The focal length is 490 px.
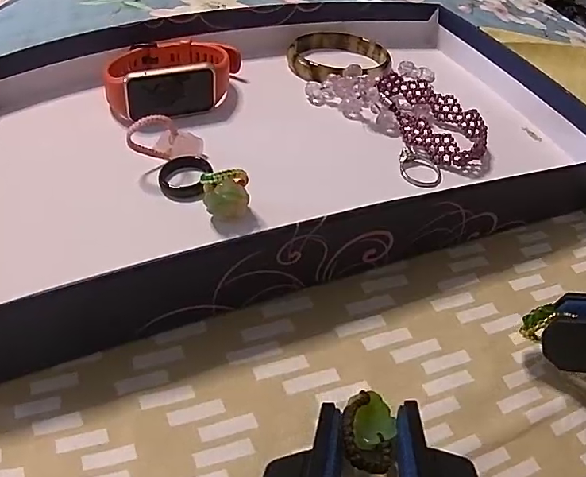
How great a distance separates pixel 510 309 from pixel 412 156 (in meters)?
0.085

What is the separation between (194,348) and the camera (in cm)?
14.0

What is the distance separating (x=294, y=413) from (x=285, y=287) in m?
0.041

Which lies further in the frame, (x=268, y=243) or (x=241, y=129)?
(x=241, y=129)

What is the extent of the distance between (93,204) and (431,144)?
0.480 feet

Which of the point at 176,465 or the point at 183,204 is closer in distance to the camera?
the point at 176,465

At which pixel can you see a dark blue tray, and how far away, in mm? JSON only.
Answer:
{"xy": [281, 274], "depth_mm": 146}

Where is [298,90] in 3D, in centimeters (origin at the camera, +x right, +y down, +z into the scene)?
(0.2, -7.9, 25.2)

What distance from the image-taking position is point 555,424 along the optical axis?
12.4 centimetres

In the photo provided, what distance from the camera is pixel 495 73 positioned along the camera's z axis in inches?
10.75

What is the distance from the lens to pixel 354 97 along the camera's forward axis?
0.233m

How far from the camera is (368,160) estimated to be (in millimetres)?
209

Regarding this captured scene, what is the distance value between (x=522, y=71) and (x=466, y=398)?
8.23 inches

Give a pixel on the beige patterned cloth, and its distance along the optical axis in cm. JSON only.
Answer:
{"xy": [170, 441], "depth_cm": 11.9}

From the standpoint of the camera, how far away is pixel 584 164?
173mm

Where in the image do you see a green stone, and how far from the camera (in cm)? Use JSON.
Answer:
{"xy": [371, 431], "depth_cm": 11.6}

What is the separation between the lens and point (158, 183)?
191 mm

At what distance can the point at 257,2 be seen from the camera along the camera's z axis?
55.3cm

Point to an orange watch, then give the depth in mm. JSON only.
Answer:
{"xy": [166, 83], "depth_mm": 211}

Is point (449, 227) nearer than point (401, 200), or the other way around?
point (401, 200)

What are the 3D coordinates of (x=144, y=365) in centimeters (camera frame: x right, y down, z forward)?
(-4.4, 3.6, 13.5)

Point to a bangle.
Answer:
(337, 56)
